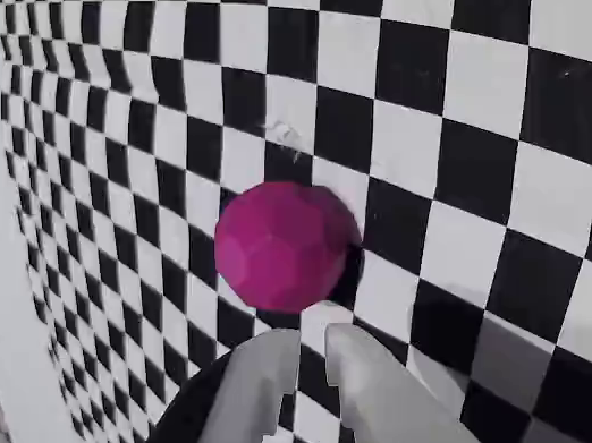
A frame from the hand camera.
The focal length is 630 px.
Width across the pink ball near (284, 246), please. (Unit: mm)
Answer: My estimate is 39 millimetres.
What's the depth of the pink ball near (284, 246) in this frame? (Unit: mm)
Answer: Roughly 145 millimetres from the viewpoint.
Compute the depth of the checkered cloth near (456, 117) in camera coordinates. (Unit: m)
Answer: About 0.131 metres.
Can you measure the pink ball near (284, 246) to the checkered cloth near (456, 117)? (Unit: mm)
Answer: I'd say 50 millimetres.
